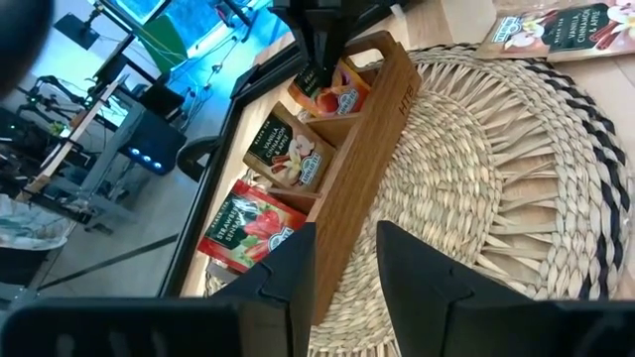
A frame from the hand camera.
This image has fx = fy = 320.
To be in line with the vanilla sachet at <289, 154>, the fingertips should slide 37 millimetres to the left.
From the end effector fingertips to the red tea sachet at <248, 223> it is 169 millimetres.
Along where the gripper points, the separation between its tips and the vanilla sachet at <289, 154> is 181 millimetres.
